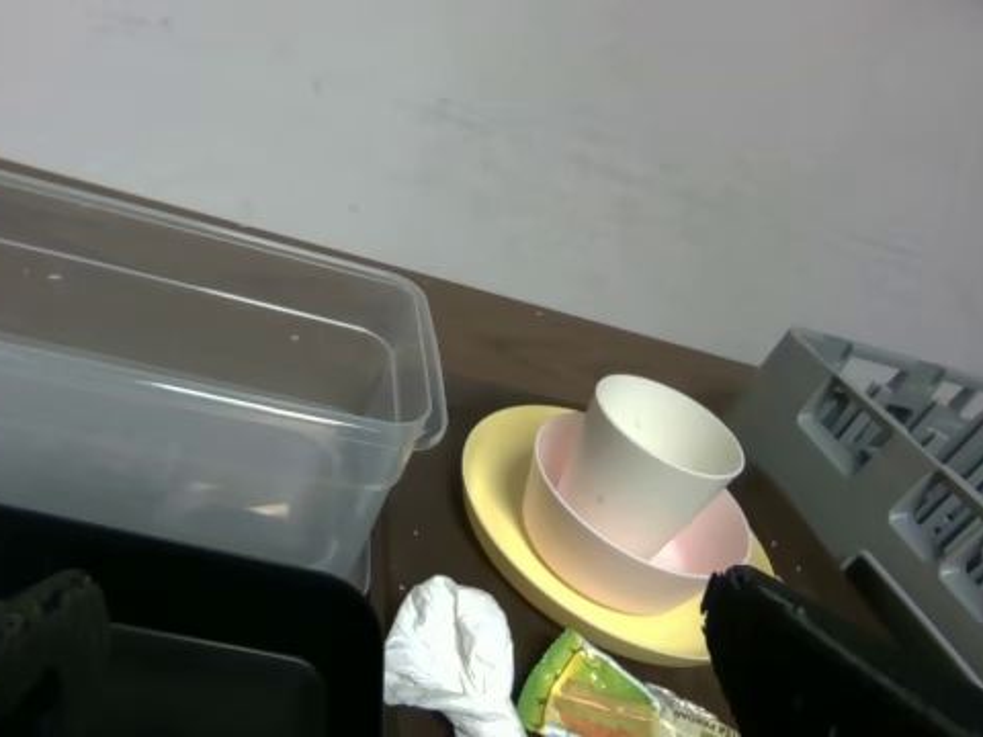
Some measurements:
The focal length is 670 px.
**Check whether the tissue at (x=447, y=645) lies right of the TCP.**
Yep.

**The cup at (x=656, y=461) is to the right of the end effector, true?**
Yep.

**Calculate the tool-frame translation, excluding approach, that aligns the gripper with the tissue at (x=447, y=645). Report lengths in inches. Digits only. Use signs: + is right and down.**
0.7, 5.2

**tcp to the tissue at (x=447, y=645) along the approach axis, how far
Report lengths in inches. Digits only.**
4.3

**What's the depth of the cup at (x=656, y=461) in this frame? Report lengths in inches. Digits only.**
11.5

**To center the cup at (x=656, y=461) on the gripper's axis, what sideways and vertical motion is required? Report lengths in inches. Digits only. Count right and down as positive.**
4.4, 3.6

